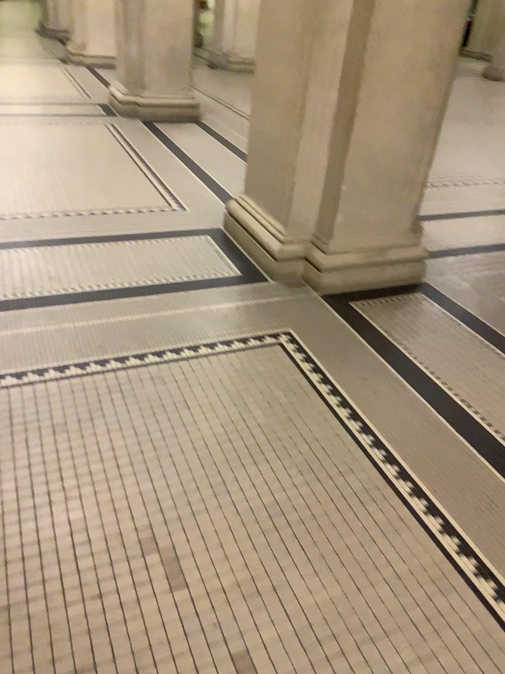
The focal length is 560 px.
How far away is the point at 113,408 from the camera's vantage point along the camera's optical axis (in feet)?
6.92

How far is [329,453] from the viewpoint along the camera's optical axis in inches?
79.1

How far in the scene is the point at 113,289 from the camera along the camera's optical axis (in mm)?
2902

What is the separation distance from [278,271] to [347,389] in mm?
1038

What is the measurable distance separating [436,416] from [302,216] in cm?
135

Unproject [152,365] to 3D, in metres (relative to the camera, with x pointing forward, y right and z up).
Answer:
(2.37, -0.42, -0.15)

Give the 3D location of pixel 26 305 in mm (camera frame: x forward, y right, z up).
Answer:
(2672, -1076, 116)

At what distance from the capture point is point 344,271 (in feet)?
10.1

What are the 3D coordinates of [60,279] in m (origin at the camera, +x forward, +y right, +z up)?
(2.95, -1.01, 0.27)

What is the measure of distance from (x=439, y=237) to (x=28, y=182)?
3053 millimetres

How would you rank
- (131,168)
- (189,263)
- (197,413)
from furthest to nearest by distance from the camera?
(131,168), (189,263), (197,413)

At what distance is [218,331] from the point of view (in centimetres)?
262

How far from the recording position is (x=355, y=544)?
168 cm

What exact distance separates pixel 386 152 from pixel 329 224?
46 centimetres

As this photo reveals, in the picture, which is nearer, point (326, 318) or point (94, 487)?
point (94, 487)

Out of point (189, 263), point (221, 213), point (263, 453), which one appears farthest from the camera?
point (221, 213)

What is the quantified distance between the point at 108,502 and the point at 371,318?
1690 mm

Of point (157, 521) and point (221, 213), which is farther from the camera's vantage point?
point (221, 213)

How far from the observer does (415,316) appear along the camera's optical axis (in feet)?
9.73

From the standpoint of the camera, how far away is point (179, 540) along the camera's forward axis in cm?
164

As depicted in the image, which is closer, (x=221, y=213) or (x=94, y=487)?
(x=94, y=487)

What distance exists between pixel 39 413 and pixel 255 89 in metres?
2.21

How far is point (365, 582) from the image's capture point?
62.1 inches
